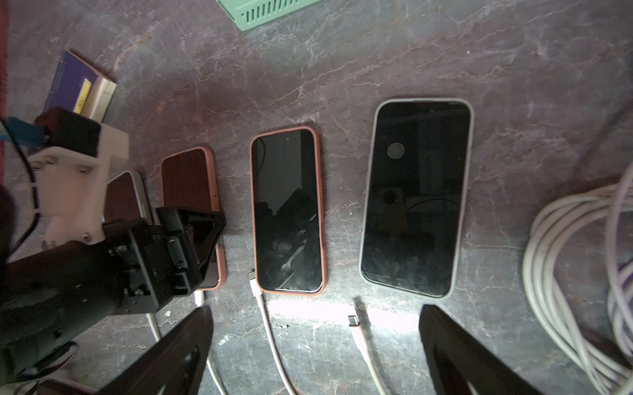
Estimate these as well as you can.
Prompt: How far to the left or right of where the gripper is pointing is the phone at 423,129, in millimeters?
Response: right by 91

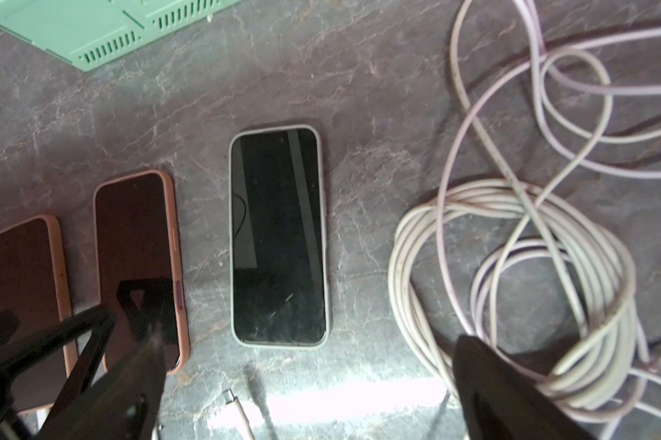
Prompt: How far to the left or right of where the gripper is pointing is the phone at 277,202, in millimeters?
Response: left by 22

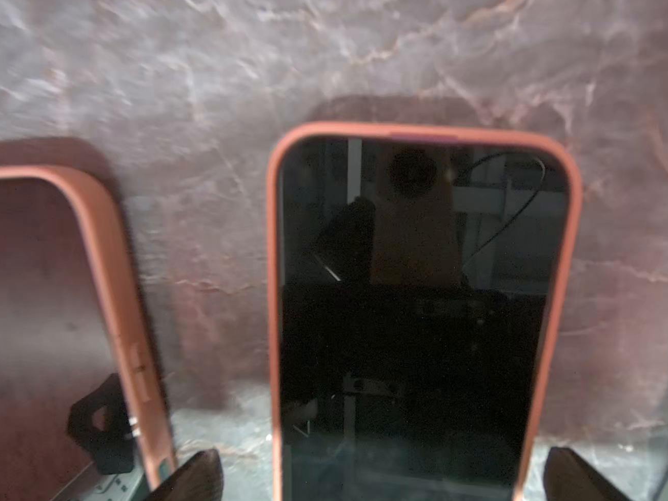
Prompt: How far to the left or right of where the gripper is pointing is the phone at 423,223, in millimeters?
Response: right by 11

